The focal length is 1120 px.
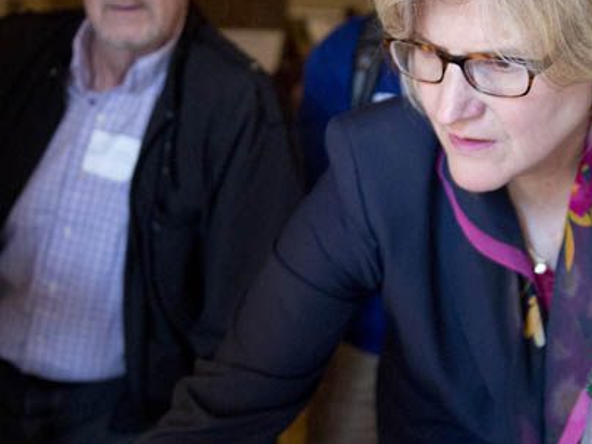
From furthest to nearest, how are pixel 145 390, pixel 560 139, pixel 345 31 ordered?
pixel 345 31
pixel 145 390
pixel 560 139

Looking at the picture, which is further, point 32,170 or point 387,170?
point 32,170

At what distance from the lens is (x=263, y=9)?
9753 millimetres

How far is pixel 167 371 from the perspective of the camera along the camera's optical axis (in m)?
2.10

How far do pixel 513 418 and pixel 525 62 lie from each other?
1.41 ft

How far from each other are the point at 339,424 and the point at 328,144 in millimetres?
1198

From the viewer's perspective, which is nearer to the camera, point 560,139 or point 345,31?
point 560,139

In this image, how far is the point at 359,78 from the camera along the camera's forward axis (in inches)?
90.7

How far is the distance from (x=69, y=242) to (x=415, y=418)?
0.95 meters

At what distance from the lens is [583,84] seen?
1204 millimetres

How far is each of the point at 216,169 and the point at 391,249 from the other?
82 cm

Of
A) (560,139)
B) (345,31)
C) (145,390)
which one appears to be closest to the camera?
(560,139)

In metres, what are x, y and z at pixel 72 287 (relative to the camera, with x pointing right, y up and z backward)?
(-0.43, -0.13, -2.13)

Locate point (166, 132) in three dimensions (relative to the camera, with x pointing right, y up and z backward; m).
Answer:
(-0.24, 0.17, -2.11)

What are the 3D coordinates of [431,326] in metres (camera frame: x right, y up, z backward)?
(0.16, -0.13, -1.34)

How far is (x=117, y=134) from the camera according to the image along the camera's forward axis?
215 cm

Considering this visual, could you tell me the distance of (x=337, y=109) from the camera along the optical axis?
2.44 metres

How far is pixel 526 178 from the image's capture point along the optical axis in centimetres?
138

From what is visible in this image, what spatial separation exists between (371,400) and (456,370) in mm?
1062

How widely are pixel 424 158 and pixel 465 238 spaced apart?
0.10m

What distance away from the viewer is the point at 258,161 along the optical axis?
2.11 metres

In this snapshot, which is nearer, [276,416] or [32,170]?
[276,416]

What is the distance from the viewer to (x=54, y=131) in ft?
7.15
